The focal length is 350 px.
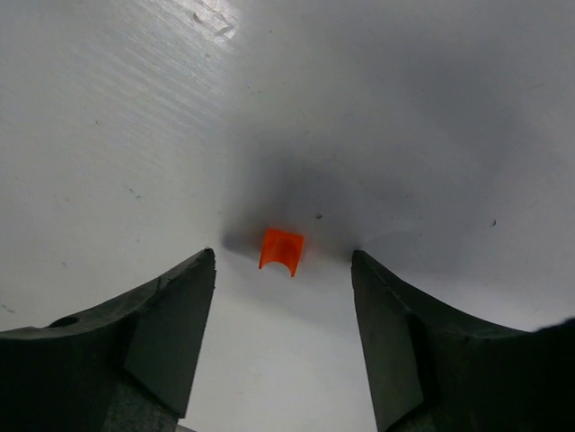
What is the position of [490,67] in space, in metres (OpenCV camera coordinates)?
(0.054, -0.040, 0.096)

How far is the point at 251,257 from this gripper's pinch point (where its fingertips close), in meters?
0.018

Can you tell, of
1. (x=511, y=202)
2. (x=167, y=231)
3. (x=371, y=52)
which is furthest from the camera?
(x=167, y=231)

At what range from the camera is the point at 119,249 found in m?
0.170

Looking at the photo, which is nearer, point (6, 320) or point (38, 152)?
point (38, 152)

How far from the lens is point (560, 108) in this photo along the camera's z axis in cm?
10.0

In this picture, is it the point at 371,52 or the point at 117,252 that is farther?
the point at 117,252

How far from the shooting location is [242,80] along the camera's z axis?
0.356 ft

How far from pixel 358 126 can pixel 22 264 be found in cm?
19.4

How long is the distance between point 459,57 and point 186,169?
0.097 metres

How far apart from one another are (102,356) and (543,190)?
13.4cm

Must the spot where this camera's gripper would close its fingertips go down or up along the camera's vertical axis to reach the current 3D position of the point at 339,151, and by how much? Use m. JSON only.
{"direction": "up", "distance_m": 0.040}

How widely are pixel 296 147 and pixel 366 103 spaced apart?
0.090 feet

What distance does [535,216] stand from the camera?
123 mm

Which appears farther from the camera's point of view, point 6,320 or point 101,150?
point 6,320

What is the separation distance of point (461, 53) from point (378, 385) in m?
0.097

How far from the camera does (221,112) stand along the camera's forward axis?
0.116m

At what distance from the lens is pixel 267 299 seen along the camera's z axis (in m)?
0.177

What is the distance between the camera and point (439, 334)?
0.207ft

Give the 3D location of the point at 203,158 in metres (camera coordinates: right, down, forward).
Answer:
(-0.033, -0.020, 0.129)

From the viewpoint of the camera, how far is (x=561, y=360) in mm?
37

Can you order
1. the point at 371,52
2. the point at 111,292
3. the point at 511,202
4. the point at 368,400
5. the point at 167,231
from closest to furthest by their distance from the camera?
the point at 371,52 < the point at 511,202 < the point at 167,231 < the point at 111,292 < the point at 368,400

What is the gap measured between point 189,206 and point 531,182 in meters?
0.125

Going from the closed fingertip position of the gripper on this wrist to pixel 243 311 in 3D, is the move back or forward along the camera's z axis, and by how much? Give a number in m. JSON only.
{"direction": "forward", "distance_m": 0.038}

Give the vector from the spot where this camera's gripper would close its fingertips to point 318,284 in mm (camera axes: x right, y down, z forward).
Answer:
(16, 14, 15)

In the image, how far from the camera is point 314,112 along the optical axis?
11.1cm

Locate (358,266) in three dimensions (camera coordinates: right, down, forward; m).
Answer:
(0.024, 0.020, 0.136)
